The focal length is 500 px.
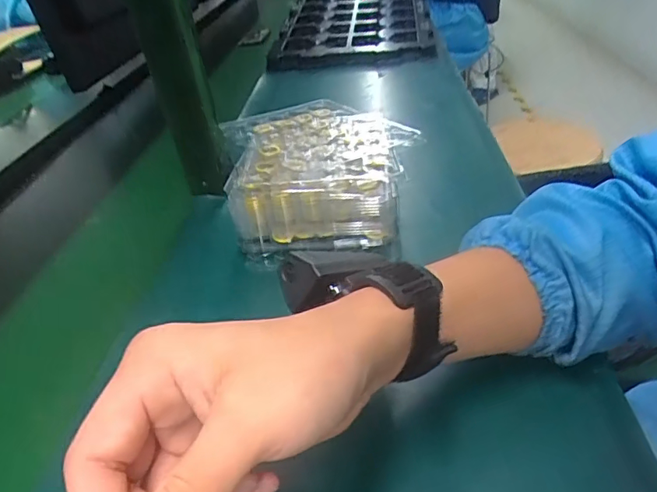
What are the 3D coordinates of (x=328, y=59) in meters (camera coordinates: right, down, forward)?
(-0.001, -0.374, 0.998)

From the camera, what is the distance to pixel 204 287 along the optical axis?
0.531 m

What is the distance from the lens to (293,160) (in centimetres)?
45.8

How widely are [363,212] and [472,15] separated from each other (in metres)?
1.890

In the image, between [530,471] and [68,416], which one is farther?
[68,416]

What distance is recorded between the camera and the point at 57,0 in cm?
74.8

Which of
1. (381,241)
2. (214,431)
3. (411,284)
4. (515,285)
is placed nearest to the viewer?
(214,431)

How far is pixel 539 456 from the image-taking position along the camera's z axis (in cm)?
29.0

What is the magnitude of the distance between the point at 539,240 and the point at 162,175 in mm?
382

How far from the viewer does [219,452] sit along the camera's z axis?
0.180 meters

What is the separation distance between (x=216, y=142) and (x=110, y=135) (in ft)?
1.934

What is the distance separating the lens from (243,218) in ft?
1.495

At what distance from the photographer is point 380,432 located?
29.3 centimetres

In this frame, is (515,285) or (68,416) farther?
(68,416)

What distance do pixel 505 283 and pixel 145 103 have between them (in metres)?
0.798

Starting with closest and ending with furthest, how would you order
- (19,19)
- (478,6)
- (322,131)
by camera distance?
(322,131) → (19,19) → (478,6)

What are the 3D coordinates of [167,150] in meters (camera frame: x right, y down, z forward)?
(-0.167, -0.099, 0.518)

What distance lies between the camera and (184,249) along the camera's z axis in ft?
1.725

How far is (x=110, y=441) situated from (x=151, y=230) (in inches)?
14.20

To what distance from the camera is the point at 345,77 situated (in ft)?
3.224

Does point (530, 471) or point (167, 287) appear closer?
point (530, 471)

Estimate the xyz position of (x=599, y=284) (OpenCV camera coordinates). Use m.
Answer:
(0.162, 0.023, 0.298)

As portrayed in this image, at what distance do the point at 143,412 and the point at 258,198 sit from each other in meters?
0.266
